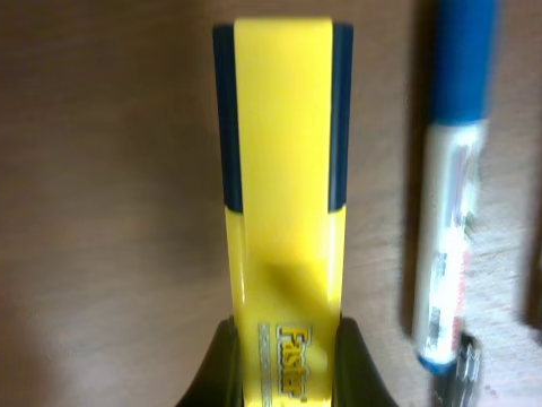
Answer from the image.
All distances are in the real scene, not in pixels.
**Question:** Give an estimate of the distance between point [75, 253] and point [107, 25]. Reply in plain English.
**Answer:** It's about 8.5 cm.

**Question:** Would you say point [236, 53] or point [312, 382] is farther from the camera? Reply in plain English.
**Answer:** Point [312, 382].

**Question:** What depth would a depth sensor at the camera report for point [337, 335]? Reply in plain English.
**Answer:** Roughly 8.2 cm.

